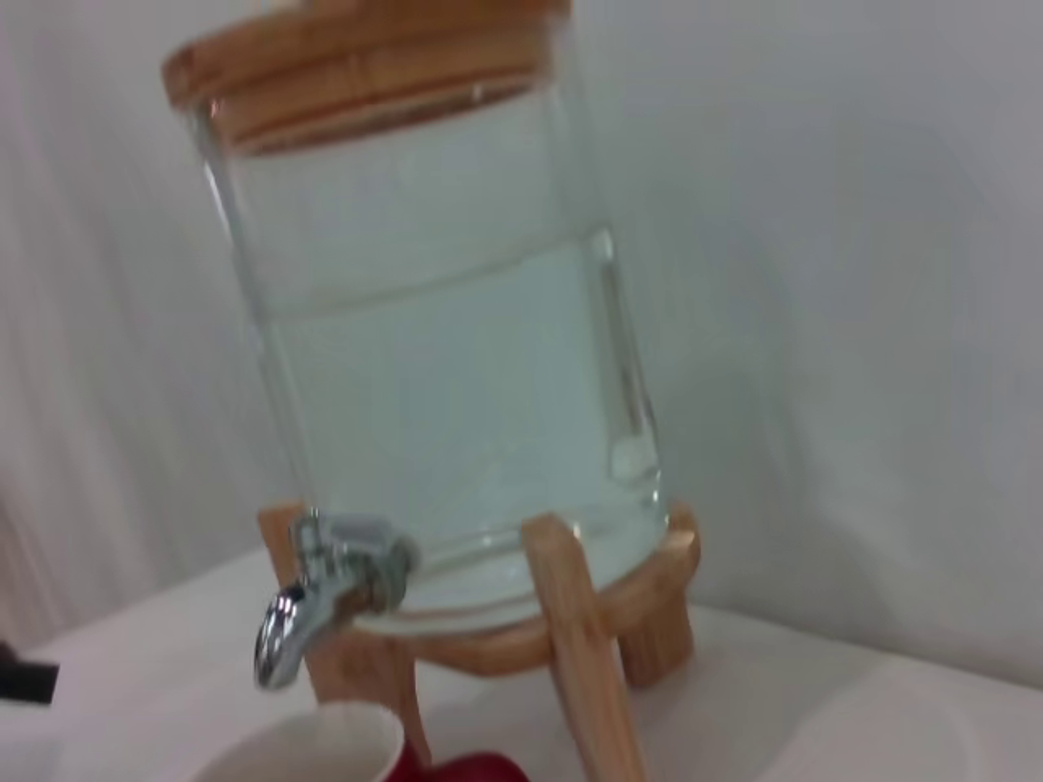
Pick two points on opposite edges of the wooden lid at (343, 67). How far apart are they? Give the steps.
True span ≈ 13.0 cm
Opposite edges: (174, 104), (543, 24)
Span in pixels = sqrt((543 - 174)^2 + (104 - 24)^2) = 378 px
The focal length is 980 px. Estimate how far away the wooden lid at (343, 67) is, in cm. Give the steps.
Depth = focal length * true span / span in pixels = 980 * 13.0 / 378 = 33.7 cm
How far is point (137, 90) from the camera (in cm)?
90.5
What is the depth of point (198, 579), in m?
0.86
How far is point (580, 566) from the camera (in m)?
0.33
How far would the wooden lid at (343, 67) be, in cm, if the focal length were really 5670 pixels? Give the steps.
Depth = focal length * true span / span in pixels = 5670 * 13.0 / 378 = 195.0 cm
